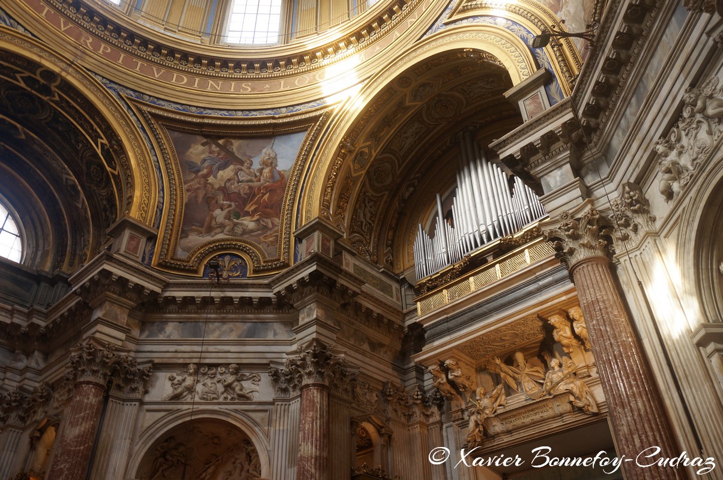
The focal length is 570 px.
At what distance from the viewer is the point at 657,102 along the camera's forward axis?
22.1ft

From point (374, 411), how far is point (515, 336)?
3.24 metres

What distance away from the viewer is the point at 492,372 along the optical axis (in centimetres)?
1127

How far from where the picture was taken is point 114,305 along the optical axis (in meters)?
11.3

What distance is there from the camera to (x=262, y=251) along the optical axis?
43.2 ft

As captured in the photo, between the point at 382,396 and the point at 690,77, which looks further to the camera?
the point at 382,396

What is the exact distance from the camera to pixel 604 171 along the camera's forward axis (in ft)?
26.5

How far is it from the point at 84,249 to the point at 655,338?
12.9 metres

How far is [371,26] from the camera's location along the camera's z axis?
14844mm

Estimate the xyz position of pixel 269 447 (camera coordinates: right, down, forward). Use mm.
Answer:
(-1701, 3840, 10469)

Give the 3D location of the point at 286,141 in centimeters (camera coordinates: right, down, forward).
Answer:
(-194, -253, 1460)

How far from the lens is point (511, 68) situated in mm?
10641

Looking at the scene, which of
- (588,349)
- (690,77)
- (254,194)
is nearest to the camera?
(690,77)

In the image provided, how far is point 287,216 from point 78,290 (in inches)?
186

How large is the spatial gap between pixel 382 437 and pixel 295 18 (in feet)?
40.5

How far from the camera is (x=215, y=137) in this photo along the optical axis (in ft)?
48.0

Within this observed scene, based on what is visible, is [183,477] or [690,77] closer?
[690,77]

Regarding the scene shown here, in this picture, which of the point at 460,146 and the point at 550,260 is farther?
the point at 460,146

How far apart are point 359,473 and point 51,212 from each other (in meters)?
10.6

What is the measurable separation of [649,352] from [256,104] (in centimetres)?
1153

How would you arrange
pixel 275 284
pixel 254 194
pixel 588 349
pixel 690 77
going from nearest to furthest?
1. pixel 690 77
2. pixel 588 349
3. pixel 275 284
4. pixel 254 194

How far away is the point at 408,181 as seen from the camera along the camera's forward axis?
1505 cm

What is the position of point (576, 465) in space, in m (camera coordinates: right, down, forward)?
(4.01, 4.21, 10.57)
